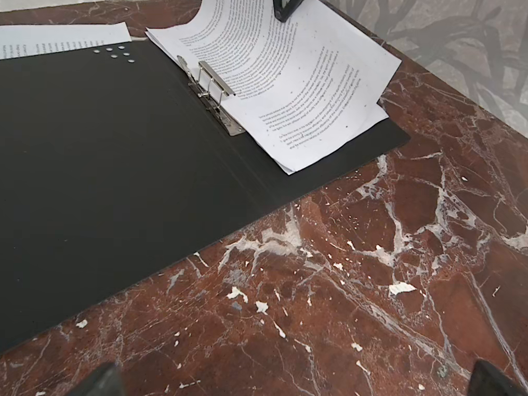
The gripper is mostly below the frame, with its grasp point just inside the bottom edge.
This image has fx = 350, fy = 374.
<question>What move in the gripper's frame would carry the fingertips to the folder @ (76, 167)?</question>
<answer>7.7in to the left; 1.8in down; 9.2in forward</answer>
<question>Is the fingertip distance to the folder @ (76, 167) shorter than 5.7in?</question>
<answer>No</answer>
